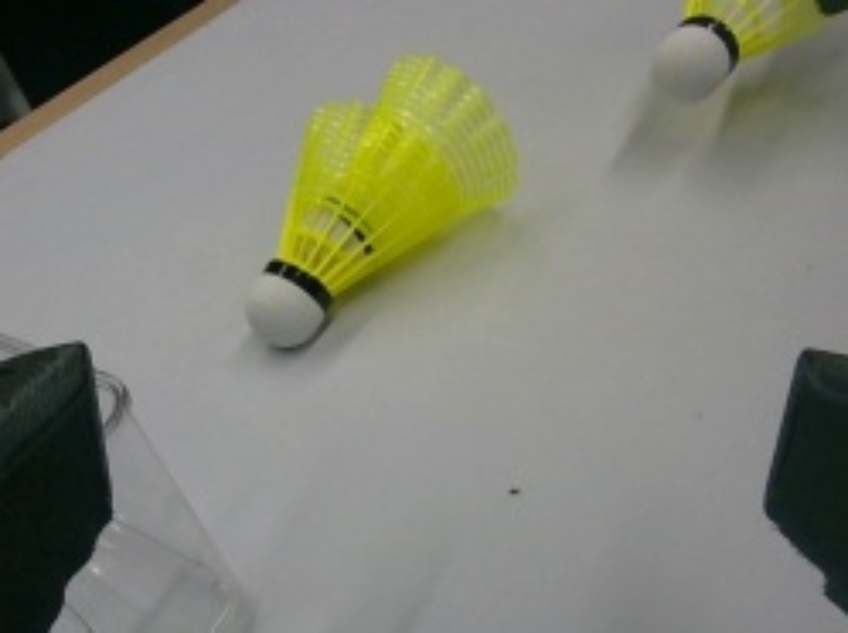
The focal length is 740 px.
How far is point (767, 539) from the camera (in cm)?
17.3
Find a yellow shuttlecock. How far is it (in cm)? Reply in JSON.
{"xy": [406, 161], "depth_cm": 25.4}
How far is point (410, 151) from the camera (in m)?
0.255
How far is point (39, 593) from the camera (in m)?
0.079
